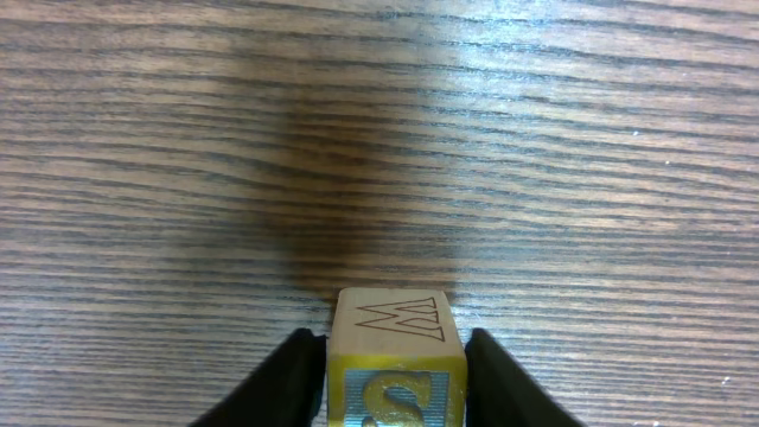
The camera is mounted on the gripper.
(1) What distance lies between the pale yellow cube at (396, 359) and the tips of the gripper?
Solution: I estimate 0.6 inches.
